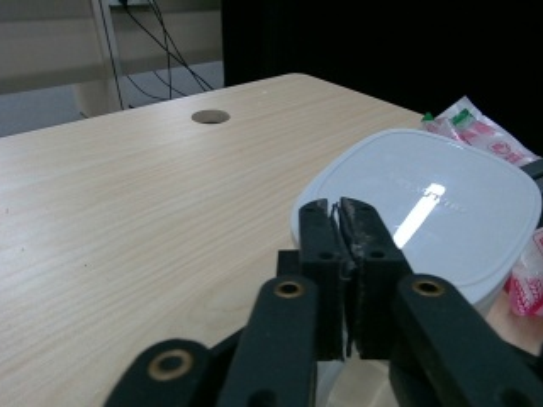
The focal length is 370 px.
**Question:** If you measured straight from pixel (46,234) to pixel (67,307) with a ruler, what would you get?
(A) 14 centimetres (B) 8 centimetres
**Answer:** (B) 8 centimetres

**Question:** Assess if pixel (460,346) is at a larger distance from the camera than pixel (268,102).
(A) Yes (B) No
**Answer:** (B) No

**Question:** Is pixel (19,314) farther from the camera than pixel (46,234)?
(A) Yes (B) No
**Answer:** (B) No

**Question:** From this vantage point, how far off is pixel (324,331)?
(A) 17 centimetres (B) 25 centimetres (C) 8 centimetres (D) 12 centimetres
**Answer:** (C) 8 centimetres

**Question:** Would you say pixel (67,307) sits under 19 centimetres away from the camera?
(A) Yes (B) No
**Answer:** (B) No

